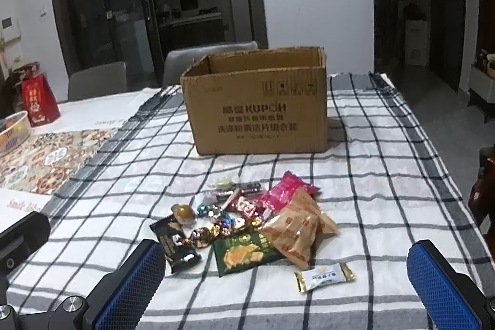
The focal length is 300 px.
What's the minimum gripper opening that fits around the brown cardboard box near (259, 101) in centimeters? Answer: around 22.7 centimetres
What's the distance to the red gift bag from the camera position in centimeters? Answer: around 77.5 centimetres
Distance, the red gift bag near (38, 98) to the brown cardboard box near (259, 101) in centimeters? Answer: around 92.3 centimetres
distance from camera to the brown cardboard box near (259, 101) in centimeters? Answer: around 45.1 centimetres
